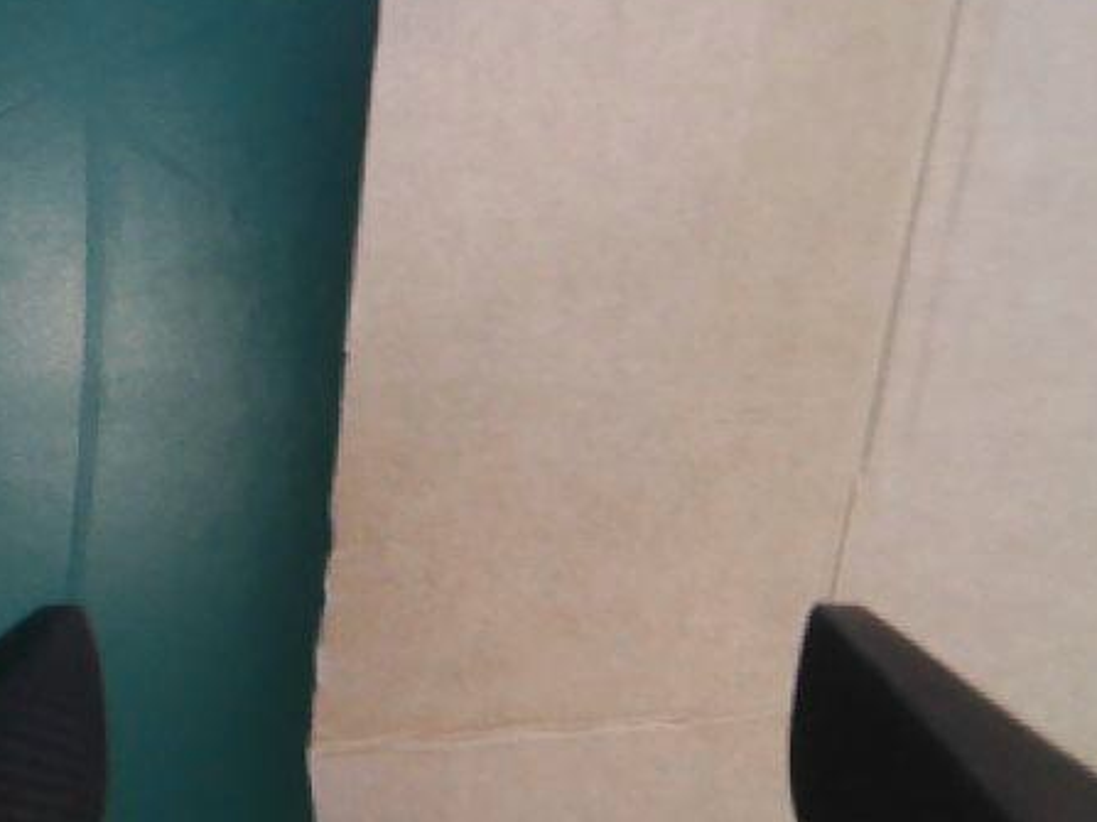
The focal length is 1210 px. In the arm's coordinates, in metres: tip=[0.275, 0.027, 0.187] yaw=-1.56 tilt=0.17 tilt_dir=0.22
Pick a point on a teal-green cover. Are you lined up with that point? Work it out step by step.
Teal-green cover: at (20, 106)
Where the gripper would land: (474, 471)
Offset right in the image ≈ -0.084 m
Offset up in the image ≈ 0.061 m
Image right, in the arm's axes = (cos(yaw), sin(yaw)) = (cos(-1.56), sin(-1.56)) = (0.011, -1.000)
Image up, in the arm's axes = (-sin(yaw), cos(yaw)) = (1.000, 0.011)
Move = offset right × image right + offset up × image up = -0.084 × (0.011, -1.000) + 0.061 × (1.000, 0.011) = (0.060, 0.085) m
New position = tip + move = (0.275, 0.027) + (0.060, 0.085) = (0.335, 0.112) m
Length of the move = √(0.060² + 0.085²) = 0.104 m
Lined up (within 0.02 m)? 0.104 ≥ 0.02, so no
